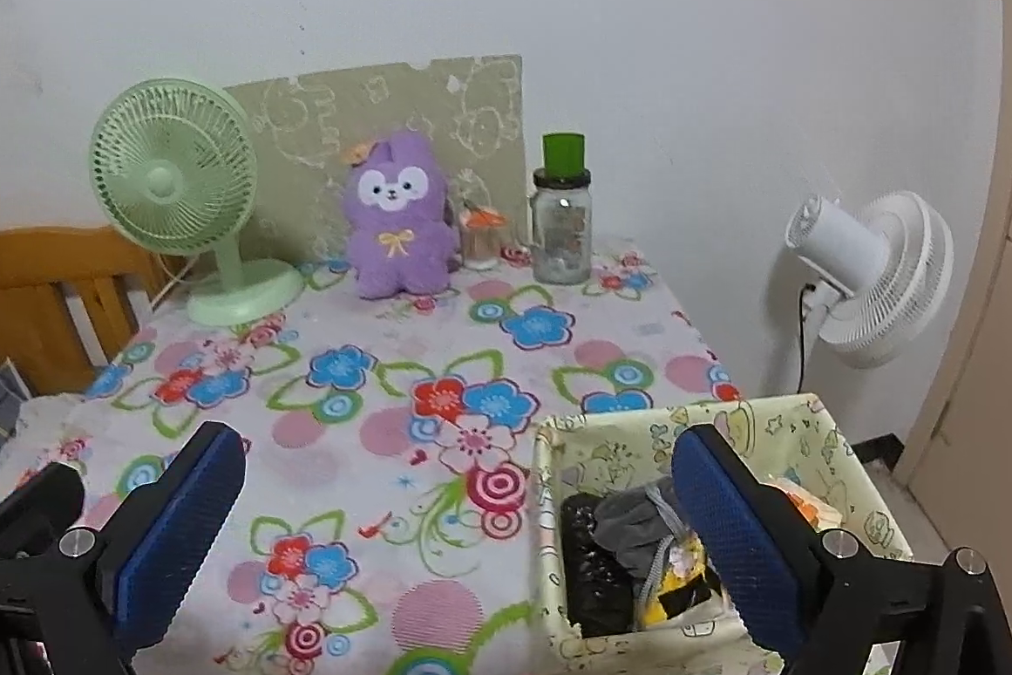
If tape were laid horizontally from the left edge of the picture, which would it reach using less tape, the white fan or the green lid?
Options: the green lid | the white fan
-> the green lid
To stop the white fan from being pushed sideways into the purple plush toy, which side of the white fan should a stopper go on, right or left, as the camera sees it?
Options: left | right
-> left
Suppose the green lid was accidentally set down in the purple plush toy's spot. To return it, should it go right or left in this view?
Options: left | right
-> right
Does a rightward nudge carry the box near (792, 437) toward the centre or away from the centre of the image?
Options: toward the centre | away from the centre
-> away from the centre
